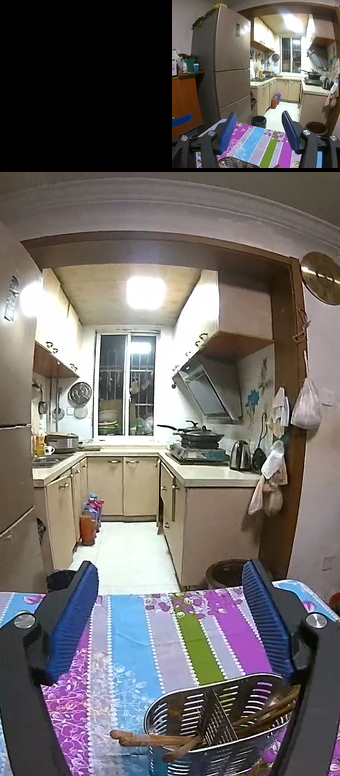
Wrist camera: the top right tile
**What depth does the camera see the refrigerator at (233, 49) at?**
Estimated at 96.5 centimetres.

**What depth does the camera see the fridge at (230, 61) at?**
Estimated at 95.1 centimetres.

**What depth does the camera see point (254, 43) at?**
Estimated at 204.5 centimetres.

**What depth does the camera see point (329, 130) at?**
Estimated at 107.6 centimetres.

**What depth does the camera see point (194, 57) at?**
Estimated at 87.7 centimetres.

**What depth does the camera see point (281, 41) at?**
Estimated at 322.7 centimetres.

